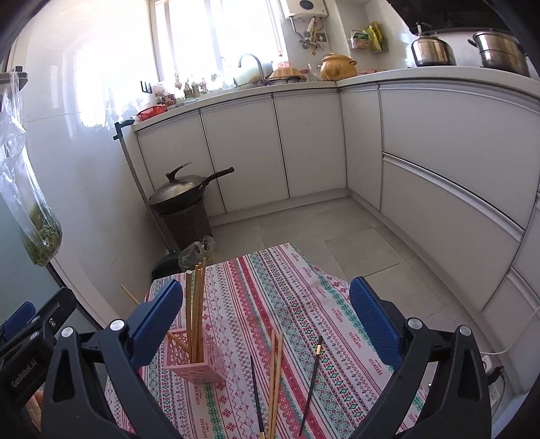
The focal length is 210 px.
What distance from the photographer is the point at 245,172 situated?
1.17 m

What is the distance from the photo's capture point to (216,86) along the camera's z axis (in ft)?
4.50

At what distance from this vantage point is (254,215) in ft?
4.33

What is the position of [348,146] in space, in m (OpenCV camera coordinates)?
(0.491, -0.462, 1.124)

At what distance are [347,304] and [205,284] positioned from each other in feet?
1.17

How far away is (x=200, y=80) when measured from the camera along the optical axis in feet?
4.34

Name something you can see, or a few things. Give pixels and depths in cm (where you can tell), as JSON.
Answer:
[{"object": "patterned tablecloth", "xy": [287, 297], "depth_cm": 43.4}, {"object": "pink lattice basket", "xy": [197, 360]}, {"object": "brown bin", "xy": [185, 213], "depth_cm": 93.7}]

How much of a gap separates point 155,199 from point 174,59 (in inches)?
53.81

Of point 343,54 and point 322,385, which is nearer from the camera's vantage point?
point 322,385

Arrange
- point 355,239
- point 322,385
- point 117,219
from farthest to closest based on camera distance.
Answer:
point 355,239, point 117,219, point 322,385

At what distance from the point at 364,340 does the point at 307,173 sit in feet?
3.45

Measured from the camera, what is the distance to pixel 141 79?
100.0 centimetres

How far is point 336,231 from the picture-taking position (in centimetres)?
106.0

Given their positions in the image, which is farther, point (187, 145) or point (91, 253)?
point (187, 145)

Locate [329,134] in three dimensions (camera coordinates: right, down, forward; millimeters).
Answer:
(368, -526, 1113)

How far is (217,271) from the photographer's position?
0.56 m

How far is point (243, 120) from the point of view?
1017 mm

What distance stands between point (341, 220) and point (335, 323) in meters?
0.86
